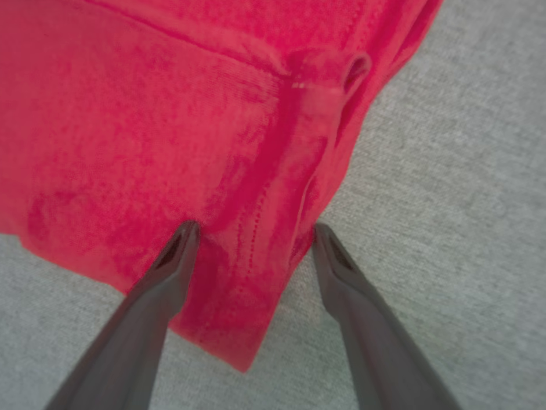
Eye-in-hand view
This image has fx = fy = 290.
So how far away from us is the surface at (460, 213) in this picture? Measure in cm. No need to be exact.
9
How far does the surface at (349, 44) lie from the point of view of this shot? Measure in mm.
83
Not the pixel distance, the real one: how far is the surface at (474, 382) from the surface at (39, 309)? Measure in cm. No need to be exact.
17
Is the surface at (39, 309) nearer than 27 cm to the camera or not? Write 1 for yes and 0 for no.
1
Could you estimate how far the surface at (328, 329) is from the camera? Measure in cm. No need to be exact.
10
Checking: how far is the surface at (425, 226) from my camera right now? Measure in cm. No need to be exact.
9
